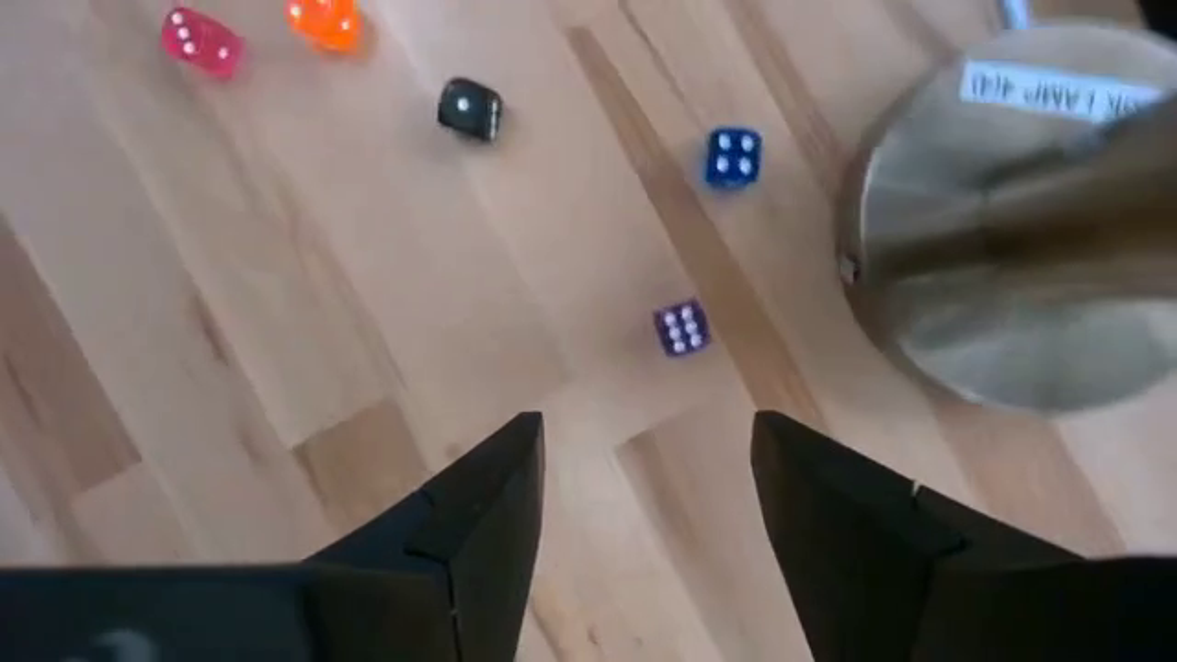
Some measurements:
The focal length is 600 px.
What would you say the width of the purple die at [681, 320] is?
around 1.4 cm
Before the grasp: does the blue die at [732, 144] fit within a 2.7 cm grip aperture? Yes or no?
yes
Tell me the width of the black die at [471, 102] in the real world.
around 1.6 cm
